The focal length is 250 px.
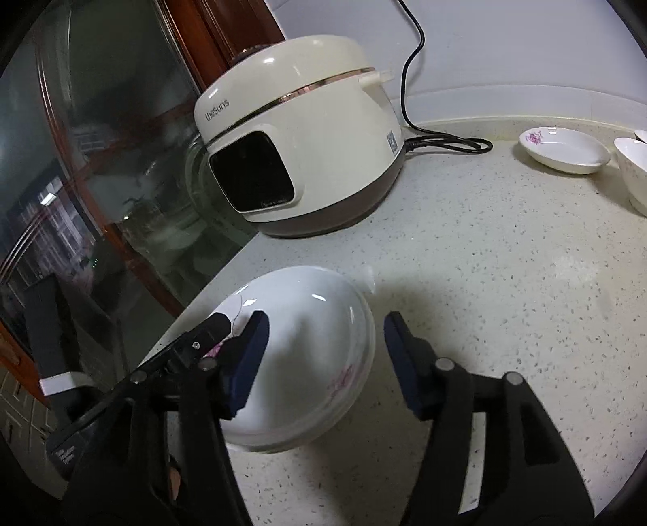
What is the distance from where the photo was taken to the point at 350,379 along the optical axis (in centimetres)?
12.3

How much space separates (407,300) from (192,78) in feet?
1.78

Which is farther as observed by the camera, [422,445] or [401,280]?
[401,280]

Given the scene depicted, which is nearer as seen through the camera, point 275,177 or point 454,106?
point 275,177

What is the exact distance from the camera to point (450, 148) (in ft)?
1.04

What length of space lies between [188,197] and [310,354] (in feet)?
2.22

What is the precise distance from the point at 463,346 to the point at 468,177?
8.86 inches

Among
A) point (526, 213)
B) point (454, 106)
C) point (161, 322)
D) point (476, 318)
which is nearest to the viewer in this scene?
point (476, 318)

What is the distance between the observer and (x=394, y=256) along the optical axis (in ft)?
0.71

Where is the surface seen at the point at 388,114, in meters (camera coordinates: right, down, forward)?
(0.080, -0.183, 0.262)

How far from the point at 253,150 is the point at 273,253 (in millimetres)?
136

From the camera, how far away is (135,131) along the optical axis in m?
0.30

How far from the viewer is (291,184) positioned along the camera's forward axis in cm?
22.4

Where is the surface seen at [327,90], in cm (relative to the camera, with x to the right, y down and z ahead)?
(0.3, -15.9, 19.1)

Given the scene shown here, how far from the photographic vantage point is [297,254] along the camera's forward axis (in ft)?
0.94

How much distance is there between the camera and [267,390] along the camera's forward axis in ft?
0.49

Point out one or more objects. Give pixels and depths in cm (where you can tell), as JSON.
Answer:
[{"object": "table", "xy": [485, 263], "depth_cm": 16.5}, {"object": "white bowl", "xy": [633, 170]}]

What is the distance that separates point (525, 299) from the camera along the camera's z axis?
127 mm
